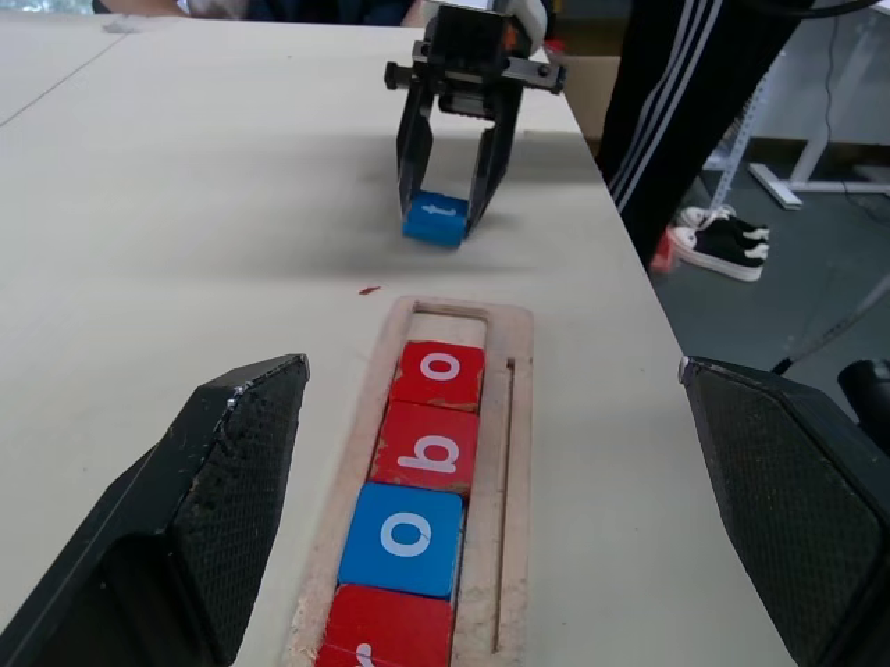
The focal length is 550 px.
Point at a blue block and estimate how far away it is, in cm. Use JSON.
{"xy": [403, 538], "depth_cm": 15.6}
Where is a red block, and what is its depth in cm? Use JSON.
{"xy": [378, 628], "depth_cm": 13.8}
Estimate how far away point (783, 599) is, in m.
0.072
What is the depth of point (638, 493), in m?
0.181
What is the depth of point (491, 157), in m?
0.284
